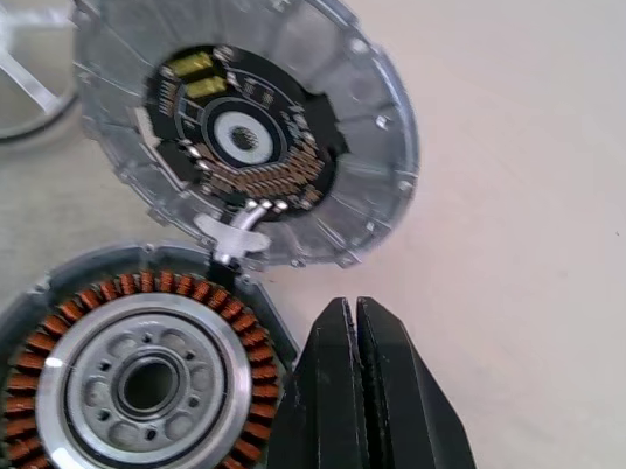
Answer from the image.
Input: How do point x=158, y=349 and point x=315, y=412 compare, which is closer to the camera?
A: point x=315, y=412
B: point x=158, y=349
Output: A: point x=315, y=412
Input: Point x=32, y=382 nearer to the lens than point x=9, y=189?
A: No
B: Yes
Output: B: Yes
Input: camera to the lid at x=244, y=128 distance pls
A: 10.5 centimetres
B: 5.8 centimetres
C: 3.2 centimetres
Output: A: 10.5 centimetres
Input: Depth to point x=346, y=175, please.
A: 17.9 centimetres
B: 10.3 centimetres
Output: B: 10.3 centimetres
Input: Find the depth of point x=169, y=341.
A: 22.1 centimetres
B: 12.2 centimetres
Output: B: 12.2 centimetres
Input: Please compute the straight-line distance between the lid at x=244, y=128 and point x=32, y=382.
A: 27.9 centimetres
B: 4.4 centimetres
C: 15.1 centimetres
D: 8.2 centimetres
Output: D: 8.2 centimetres
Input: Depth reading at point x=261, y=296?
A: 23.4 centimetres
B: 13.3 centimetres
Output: B: 13.3 centimetres
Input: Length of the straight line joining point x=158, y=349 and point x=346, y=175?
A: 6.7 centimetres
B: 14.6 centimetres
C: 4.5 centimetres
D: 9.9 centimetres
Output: A: 6.7 centimetres
